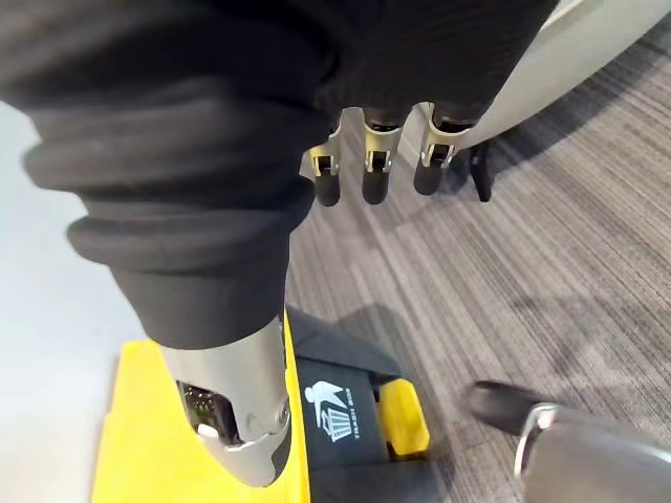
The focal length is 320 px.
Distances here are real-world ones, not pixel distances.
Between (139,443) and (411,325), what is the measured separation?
1.711ft

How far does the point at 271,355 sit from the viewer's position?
2.98 inches

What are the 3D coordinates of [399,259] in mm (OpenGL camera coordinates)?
(179, 10, -773)

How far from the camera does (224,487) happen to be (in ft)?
0.903

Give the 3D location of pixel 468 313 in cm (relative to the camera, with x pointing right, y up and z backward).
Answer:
(28.2, -10.1, -63.2)

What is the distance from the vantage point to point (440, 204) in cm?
76.1

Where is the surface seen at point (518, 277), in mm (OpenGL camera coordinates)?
(367, -26, -606)

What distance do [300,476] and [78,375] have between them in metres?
0.408

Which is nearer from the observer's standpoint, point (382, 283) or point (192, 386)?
point (192, 386)

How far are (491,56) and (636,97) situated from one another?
0.822 meters

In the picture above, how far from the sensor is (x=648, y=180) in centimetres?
54.6

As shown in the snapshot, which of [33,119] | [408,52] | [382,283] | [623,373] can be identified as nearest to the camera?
[33,119]

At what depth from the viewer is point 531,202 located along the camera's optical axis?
64.5 cm

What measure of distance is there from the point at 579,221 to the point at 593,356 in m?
0.245

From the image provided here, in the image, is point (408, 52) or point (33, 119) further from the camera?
point (408, 52)

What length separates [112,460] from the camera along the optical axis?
391 millimetres

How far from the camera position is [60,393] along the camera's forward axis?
444 millimetres

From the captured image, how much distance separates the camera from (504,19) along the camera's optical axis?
6.4 cm

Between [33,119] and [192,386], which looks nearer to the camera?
[33,119]

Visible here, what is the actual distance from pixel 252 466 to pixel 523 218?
70.9cm

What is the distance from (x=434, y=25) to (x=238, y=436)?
0.324 feet

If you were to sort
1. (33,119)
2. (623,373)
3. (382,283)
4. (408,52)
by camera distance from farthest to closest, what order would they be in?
(382,283), (623,373), (408,52), (33,119)

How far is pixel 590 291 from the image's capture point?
537 mm
